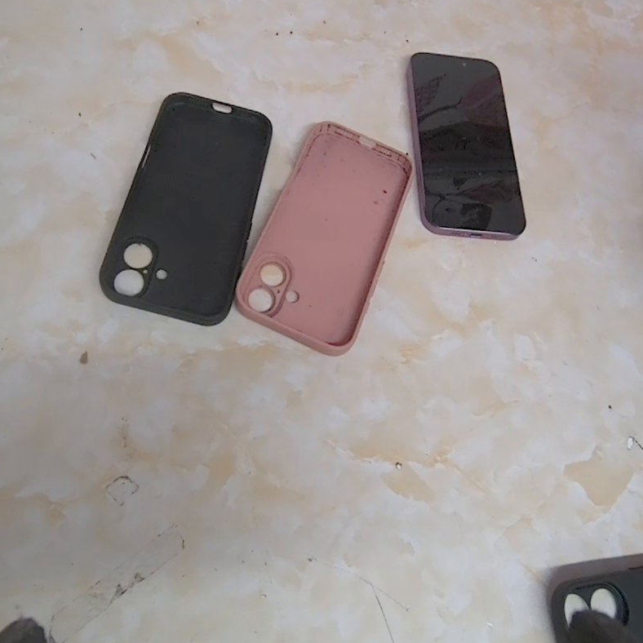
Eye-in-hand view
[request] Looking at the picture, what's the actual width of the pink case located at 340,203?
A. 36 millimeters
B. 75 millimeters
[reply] B
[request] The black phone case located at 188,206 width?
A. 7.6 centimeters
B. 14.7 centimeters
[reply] A
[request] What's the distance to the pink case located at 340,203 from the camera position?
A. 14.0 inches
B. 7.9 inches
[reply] A
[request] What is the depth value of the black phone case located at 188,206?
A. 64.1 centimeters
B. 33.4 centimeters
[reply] B
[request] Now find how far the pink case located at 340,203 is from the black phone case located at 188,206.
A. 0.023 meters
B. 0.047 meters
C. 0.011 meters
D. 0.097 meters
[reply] D
